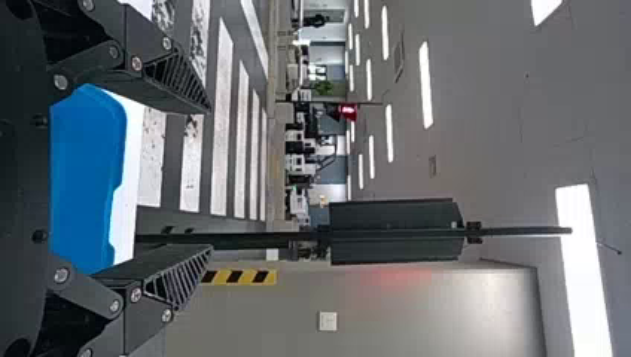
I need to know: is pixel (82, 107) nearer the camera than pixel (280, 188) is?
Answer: Yes.
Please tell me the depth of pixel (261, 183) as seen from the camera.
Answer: About 6.16 meters.
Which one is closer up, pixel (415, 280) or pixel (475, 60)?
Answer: Pixel (415, 280).
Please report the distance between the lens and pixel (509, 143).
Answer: About 2.68 meters.
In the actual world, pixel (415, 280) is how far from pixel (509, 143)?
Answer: About 1.40 meters.
